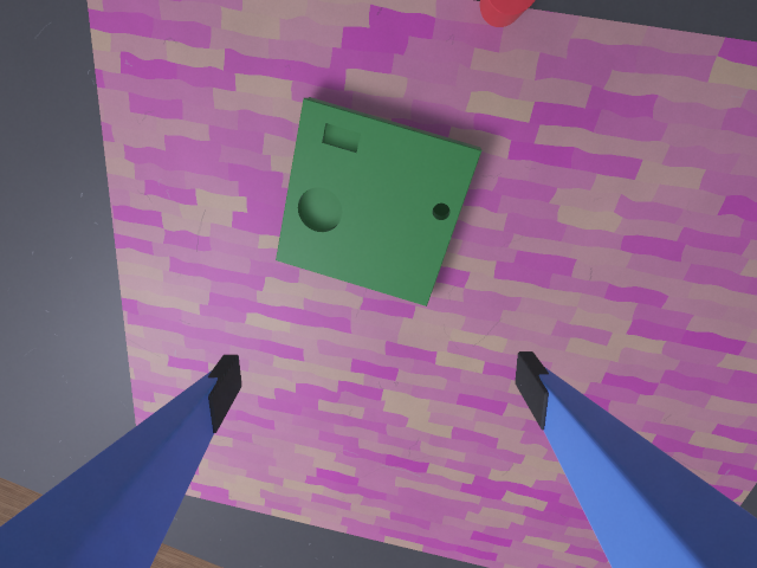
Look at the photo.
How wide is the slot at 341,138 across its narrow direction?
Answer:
about 10 mm
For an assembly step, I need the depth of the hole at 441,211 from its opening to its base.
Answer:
about 9 mm
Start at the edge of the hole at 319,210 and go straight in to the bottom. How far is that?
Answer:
about 6 mm
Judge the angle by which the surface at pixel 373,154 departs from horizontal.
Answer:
about 0 deg
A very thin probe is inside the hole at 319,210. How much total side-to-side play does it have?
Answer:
about 26 mm
